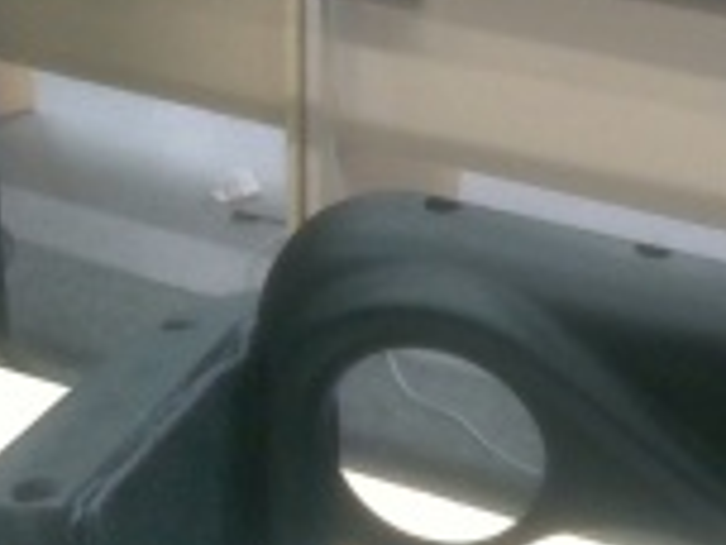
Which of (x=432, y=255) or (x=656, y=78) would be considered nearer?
(x=432, y=255)

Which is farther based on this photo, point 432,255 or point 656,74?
point 656,74

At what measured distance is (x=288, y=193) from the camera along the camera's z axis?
1.83 meters

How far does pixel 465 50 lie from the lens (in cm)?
158.3

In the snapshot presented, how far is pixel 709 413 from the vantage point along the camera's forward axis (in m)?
0.08

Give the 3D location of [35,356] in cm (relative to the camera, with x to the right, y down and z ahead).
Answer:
(-50.4, 13.3, 180.7)

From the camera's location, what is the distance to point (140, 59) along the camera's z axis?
1.86 meters

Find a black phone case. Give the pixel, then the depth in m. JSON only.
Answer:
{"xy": [709, 509], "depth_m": 0.078}

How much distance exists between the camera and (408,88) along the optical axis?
1658mm

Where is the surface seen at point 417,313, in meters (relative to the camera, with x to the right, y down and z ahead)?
(0.004, 0.003, 0.082)

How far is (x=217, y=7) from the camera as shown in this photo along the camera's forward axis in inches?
68.78

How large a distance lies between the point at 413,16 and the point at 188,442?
157.1 centimetres

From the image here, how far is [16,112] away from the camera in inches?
108.84

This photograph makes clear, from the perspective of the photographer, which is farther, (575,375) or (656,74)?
(656,74)

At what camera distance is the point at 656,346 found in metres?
0.08

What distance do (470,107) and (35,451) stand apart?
157.9 cm

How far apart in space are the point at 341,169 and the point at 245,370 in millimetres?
1703
